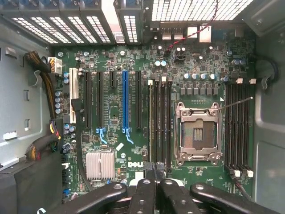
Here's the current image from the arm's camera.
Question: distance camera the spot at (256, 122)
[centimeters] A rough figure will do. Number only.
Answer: 28

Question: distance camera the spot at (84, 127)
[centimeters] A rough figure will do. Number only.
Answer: 29

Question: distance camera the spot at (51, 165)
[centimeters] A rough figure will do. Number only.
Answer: 24

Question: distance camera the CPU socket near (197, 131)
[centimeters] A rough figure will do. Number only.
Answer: 28

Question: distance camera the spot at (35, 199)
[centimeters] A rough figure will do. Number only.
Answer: 20

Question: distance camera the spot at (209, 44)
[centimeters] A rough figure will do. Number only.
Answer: 26

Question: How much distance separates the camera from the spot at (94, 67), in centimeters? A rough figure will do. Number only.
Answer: 28

